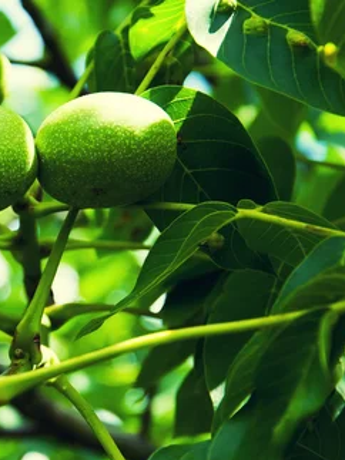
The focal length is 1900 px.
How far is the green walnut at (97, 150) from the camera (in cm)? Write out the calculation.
Edges: (35, 146), (177, 146)
Real size ≈ 4.6 cm
Size in the image = 177 − 35 = 142 px
Distance from the camera = focal length × real size ÷ size in the image = 1900 × 4.6 ÷ 142 = 61.5 cm
